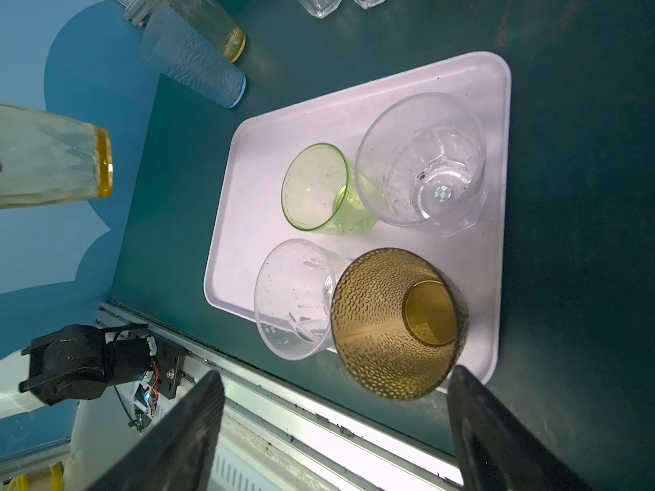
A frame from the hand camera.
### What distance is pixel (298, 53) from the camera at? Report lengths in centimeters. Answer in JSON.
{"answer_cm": 39.6}

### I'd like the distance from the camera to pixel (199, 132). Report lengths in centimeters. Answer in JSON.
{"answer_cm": 53.6}

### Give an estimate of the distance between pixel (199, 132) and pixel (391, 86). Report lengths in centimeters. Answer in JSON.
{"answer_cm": 41.0}

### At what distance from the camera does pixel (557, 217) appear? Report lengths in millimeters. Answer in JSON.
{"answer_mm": 197}

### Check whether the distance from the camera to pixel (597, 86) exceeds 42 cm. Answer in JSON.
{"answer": false}

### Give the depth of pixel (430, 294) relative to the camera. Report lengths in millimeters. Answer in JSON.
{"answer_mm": 234}

